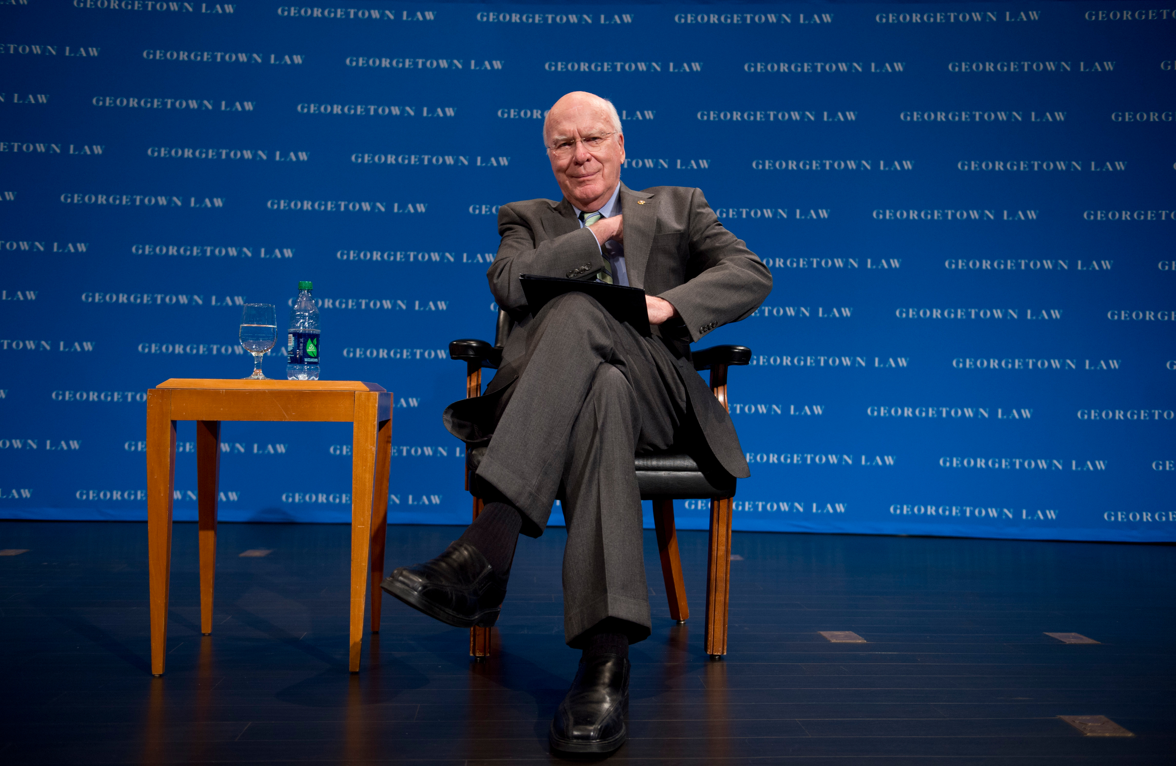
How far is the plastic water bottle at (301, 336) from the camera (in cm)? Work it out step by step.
Edges: (304, 281), (302, 379)
True size ≈ 21.2 cm
Size in the image = sqrt((304 - 302)^2 + (379 - 281)^2) = 98 px
Focal length ≈ 750 px
Depth = focal length * true size / size in the image = 750 * 21.2 / 98 = 162.2 cm
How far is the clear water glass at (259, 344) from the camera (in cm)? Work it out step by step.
Edges: (258, 303), (258, 379)
True size ≈ 15.9 cm
Size in the image = 379 - 303 = 76 px
Depth = focal length * true size / size in the image = 750 * 15.9 / 76 = 156.9 cm
